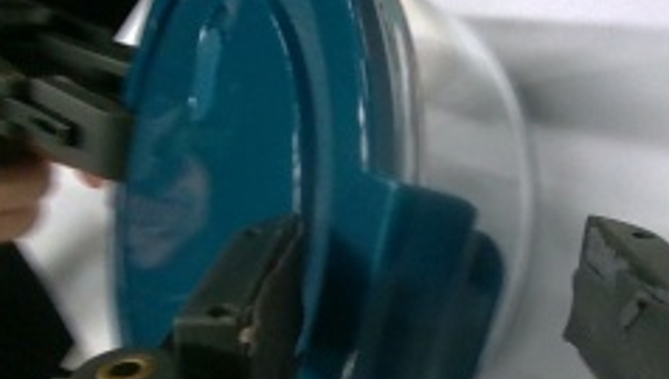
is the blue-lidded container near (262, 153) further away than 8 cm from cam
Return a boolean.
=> True
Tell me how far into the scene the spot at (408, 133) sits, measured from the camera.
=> Its depth is about 12.5 cm.
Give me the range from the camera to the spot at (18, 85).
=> Approximately 21.4 cm.
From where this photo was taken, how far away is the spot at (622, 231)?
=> It's 9.1 cm away.
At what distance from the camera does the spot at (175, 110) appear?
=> I'd say 19.9 cm.
